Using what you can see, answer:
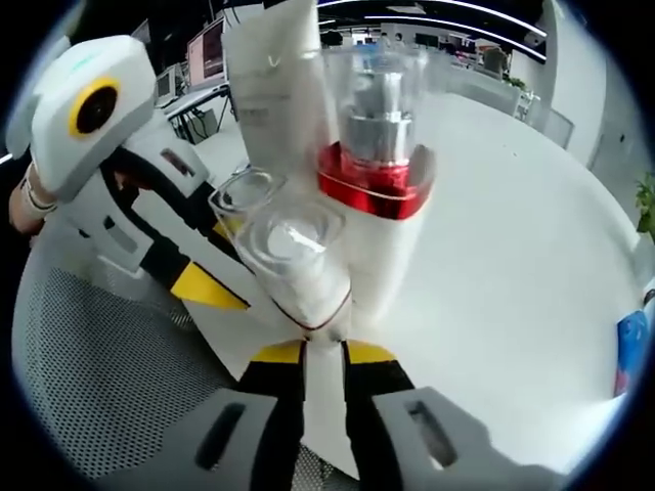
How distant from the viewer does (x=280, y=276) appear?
7.0 centimetres

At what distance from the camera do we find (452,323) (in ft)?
0.470

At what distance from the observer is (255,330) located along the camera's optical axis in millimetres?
160

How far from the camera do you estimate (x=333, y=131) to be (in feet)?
0.226

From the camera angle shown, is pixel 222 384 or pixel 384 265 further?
pixel 222 384

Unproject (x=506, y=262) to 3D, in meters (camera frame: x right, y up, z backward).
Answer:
(0.190, -0.019, -0.167)

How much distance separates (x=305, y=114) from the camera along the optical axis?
0.063m

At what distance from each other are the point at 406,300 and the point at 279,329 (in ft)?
0.343

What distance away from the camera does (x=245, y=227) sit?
0.238ft

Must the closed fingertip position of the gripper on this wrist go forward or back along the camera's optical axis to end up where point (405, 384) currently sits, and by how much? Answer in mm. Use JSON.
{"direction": "back", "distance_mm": 66}

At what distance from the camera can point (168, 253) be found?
9.0cm

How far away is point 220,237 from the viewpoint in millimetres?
111

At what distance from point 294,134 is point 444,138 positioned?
0.403 metres

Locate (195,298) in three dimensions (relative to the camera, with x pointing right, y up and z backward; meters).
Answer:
(-0.068, -0.028, -0.096)

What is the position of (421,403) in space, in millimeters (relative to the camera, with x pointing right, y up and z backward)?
(29, -48, -47)

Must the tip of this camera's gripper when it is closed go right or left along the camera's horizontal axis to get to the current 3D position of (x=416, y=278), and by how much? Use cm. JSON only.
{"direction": "right", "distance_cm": 6.7}

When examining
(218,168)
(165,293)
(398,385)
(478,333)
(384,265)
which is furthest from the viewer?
(218,168)

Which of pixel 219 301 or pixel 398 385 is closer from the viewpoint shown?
pixel 398 385

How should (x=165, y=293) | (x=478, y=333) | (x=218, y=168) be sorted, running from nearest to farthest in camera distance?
(x=478, y=333), (x=165, y=293), (x=218, y=168)

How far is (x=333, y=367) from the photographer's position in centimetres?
13.7

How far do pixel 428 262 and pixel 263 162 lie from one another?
163 mm

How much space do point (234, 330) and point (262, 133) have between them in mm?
153

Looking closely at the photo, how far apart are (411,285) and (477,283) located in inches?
2.65

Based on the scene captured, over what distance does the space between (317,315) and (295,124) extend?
76 mm

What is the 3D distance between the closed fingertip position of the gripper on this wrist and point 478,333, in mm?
116

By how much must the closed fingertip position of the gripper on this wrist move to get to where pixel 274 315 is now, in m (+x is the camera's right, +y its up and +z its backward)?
(-0.053, -0.003, -0.039)
